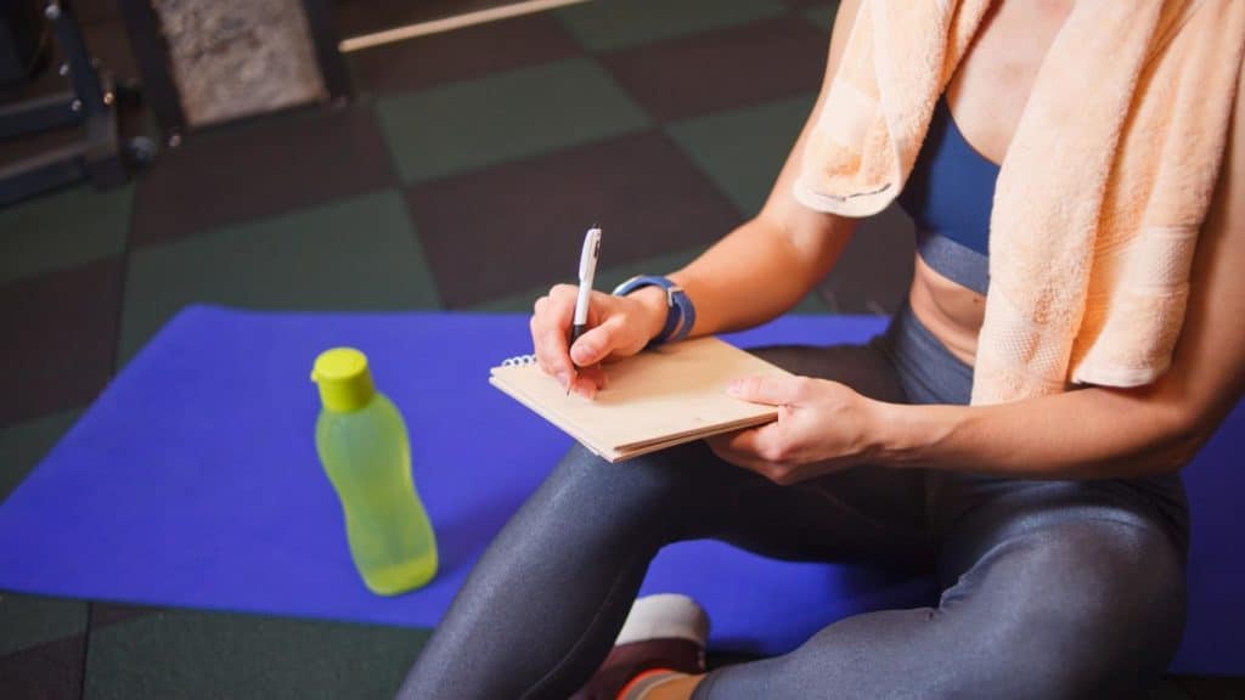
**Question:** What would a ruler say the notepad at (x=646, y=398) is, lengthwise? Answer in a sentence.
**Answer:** It's 18.7 cm long.

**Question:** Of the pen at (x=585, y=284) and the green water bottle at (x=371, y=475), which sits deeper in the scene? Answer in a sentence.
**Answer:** The green water bottle is further.

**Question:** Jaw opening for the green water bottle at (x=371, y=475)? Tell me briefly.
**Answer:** About 6.5 cm across.

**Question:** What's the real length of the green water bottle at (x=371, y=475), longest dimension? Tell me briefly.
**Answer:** Somewhere around 21.0 cm.

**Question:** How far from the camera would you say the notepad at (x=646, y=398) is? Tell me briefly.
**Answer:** Looks like 99.6 cm.

